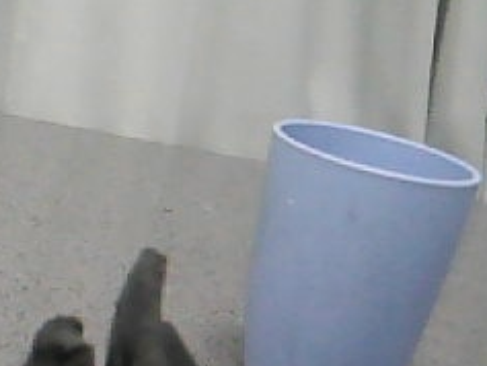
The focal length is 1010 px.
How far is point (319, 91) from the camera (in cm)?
80.4
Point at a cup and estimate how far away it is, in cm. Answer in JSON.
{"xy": [366, 208], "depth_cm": 34.8}
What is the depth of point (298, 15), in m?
0.78
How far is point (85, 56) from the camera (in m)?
0.79
